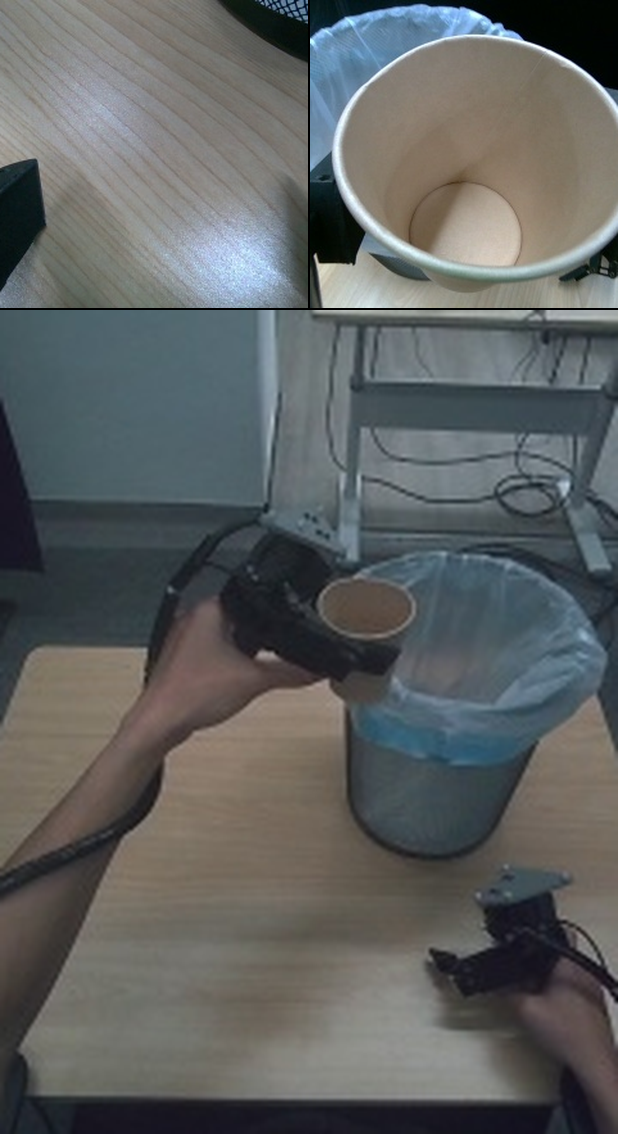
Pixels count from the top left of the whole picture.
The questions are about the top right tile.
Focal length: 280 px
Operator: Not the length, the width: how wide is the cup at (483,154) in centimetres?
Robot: 7.8 cm
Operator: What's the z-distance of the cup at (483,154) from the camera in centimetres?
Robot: 14.5 cm
